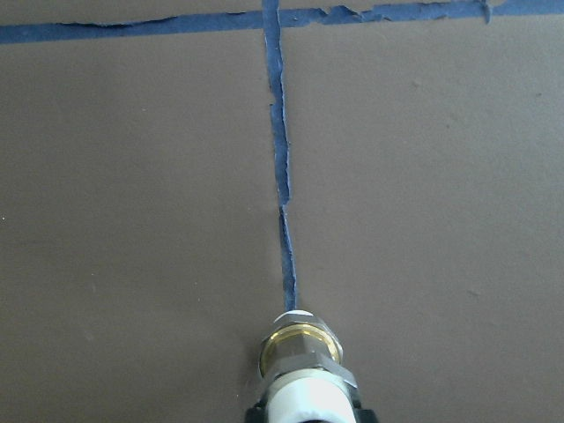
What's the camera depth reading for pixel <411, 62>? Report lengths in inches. 9.2
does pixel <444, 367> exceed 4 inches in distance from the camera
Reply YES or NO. YES
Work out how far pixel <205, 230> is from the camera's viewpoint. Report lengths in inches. 9.1
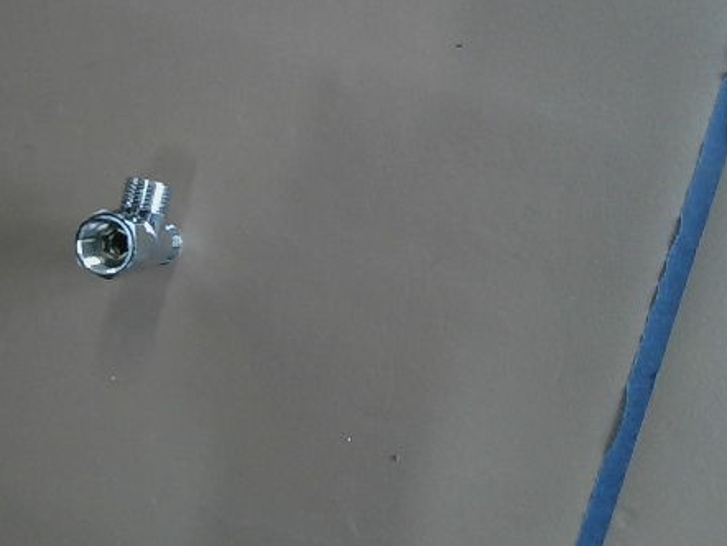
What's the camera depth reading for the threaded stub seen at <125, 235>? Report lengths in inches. 11.6
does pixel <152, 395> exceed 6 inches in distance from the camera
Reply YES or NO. YES
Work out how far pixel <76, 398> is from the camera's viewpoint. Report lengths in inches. 13.6
